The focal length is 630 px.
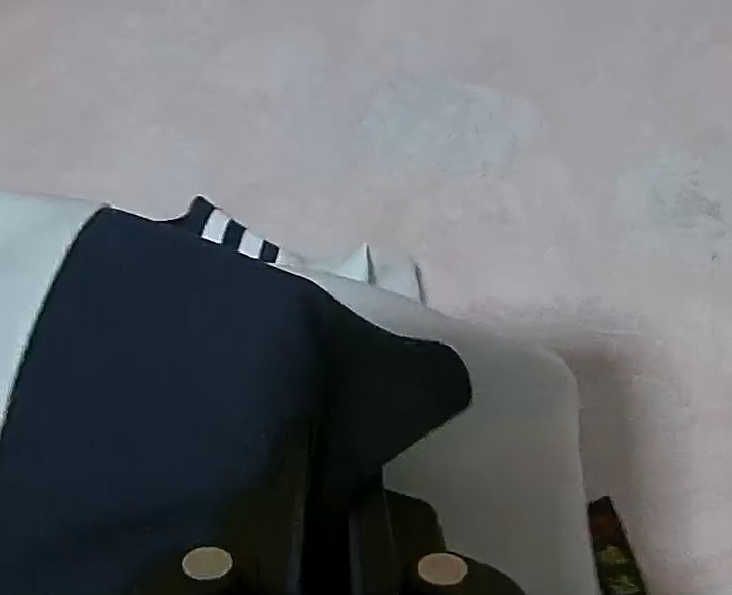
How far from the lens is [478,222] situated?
24.2cm

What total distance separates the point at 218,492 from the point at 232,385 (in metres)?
0.02

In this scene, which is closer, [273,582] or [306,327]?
[273,582]

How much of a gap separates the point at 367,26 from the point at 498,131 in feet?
0.41

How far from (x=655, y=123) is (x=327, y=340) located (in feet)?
0.72

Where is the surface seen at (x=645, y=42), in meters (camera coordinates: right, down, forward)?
(0.158, -0.141, 0.308)

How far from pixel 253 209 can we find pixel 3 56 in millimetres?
329

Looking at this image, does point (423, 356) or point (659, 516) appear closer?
point (423, 356)

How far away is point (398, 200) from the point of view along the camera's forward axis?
255mm

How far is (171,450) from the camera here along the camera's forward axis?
117 mm

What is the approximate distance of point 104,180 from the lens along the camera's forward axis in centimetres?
29.2

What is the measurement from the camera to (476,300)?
219 millimetres

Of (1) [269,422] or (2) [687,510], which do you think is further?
(2) [687,510]

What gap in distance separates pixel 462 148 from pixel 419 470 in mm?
182

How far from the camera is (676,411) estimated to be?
0.18 meters

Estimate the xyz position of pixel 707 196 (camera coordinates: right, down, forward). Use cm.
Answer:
(14.4, -4.1, 23.5)

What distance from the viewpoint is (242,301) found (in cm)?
13.4

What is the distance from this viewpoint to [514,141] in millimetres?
269

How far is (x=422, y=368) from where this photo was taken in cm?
12.8

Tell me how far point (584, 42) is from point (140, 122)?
0.25 m

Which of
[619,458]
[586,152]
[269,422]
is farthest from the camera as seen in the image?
[586,152]

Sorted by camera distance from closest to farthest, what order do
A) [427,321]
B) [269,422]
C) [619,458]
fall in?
1. [269,422]
2. [427,321]
3. [619,458]

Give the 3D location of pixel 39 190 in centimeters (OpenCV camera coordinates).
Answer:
(-17.0, -5.6, 29.6)
